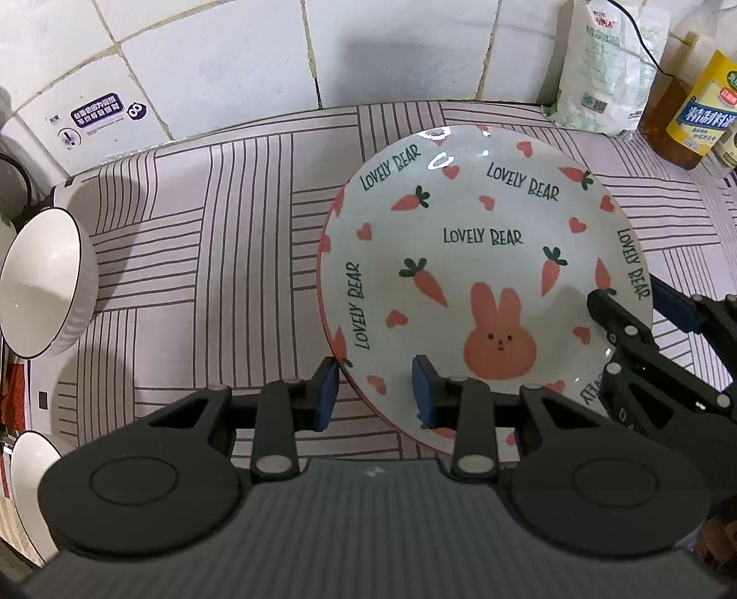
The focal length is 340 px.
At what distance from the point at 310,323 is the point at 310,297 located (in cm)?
1.7

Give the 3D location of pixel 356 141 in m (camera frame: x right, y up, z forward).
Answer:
(-0.012, 0.110, 0.252)

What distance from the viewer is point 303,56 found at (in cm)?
22.1

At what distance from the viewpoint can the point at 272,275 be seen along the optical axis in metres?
0.215

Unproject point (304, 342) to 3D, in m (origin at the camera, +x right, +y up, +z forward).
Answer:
(-0.040, -0.035, 0.200)

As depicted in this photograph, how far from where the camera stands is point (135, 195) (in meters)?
0.243

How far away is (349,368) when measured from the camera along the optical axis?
14.6 cm

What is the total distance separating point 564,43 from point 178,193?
35.6 cm

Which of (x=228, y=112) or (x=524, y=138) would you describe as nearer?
(x=524, y=138)

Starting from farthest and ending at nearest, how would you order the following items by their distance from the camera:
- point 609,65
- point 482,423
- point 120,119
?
point 120,119 → point 609,65 → point 482,423

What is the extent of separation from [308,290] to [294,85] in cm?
17.3

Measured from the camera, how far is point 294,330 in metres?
0.202

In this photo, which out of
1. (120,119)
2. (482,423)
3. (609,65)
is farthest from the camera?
(120,119)

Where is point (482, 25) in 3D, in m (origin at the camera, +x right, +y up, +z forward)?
(0.087, 0.202, 0.203)

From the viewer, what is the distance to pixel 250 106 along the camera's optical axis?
255mm

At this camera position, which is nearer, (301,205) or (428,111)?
(301,205)

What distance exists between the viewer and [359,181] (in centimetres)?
18.3

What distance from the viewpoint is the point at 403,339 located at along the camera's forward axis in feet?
0.570

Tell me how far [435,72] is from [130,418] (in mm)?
359

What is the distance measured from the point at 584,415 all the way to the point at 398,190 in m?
0.159

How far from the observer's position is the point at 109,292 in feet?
0.703

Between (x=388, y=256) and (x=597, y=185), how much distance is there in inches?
5.71
